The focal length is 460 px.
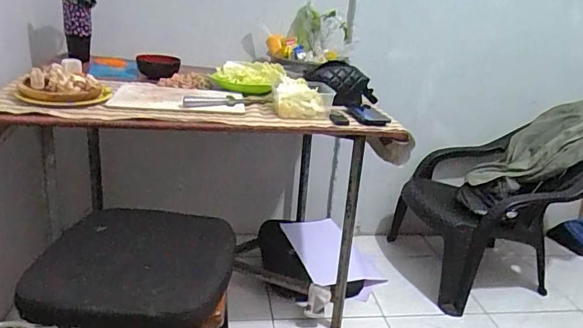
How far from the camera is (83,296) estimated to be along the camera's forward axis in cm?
86.2

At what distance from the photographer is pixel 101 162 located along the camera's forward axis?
1183 millimetres

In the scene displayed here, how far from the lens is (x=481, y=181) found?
198.5cm

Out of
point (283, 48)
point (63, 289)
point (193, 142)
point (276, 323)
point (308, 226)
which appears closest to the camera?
point (63, 289)

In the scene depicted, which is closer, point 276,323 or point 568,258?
point 276,323

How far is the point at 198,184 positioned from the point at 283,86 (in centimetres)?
36.7

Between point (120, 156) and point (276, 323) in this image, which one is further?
point (276, 323)

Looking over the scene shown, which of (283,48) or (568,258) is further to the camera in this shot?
(568,258)

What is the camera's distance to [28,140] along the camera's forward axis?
1.108 metres

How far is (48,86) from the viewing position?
44.76 inches

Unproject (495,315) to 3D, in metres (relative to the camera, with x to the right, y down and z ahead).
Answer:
(0.778, 0.578, 1.751)

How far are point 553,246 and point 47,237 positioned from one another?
2.253 meters

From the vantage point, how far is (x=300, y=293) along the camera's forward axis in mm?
1628

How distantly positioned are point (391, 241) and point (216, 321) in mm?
1443

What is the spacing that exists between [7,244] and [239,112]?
0.718m

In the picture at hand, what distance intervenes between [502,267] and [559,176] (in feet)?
1.773

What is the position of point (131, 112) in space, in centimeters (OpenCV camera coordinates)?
(-40.0, -13.0, 115.1)

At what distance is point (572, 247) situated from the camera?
90.21 inches

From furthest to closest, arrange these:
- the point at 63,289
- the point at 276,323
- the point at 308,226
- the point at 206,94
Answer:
the point at 308,226 → the point at 276,323 → the point at 206,94 → the point at 63,289

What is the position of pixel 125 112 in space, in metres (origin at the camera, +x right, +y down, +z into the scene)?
(-0.416, -0.129, 1.149)

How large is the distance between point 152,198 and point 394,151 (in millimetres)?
672

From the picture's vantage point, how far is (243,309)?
1708mm

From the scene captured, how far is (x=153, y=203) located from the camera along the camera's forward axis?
124.7 cm
